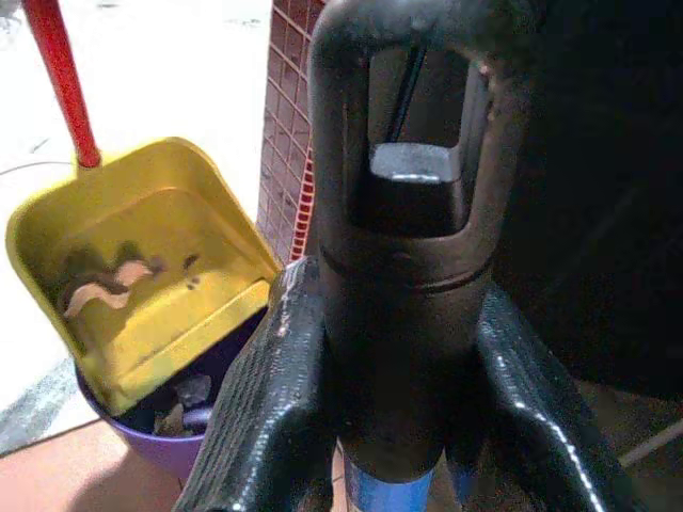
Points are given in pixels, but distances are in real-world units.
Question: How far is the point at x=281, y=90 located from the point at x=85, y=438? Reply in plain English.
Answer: I'd say 68.2 cm.

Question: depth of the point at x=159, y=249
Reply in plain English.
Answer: Approximately 57.3 cm.

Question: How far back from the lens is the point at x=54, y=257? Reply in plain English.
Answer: The point at x=54, y=257 sits about 51.2 cm away.

